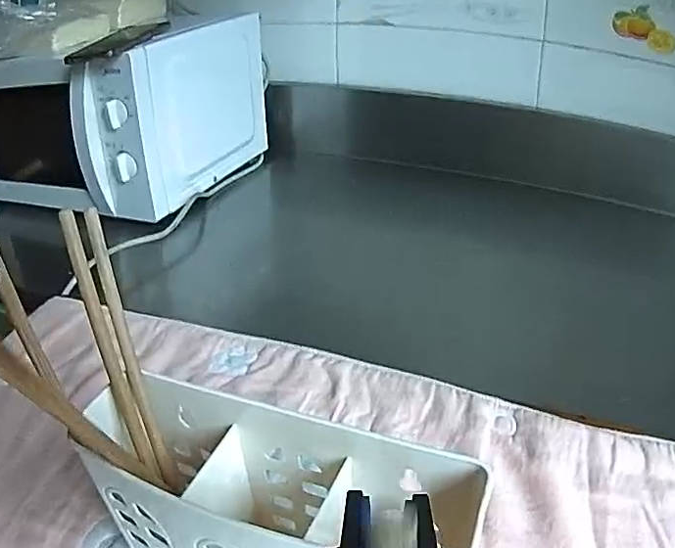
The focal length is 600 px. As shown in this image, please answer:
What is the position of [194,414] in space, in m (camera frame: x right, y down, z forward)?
(-0.075, 0.072, 0.303)

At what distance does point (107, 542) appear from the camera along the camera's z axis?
0.37 metres

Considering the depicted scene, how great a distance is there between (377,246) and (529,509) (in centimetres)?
42.3

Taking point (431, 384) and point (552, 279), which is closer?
point (431, 384)

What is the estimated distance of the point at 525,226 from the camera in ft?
2.60

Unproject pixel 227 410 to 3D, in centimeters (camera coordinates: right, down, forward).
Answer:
(-5.5, 6.7, 29.3)

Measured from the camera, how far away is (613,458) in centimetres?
41.4

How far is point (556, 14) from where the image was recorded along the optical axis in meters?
0.80

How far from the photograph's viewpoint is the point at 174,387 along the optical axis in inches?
11.89

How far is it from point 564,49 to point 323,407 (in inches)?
26.24

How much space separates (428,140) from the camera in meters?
0.96

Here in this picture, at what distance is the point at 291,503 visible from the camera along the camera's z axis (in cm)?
30.1

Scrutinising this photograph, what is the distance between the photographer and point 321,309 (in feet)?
2.06

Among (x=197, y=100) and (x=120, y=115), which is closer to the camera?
(x=120, y=115)

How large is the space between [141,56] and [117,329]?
0.52m

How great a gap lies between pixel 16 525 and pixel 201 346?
24.2 centimetres

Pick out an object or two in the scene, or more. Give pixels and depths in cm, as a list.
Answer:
- white slotted caddy (282,419): 28.0 cm

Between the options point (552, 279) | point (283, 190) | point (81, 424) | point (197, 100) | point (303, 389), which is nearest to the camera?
point (81, 424)
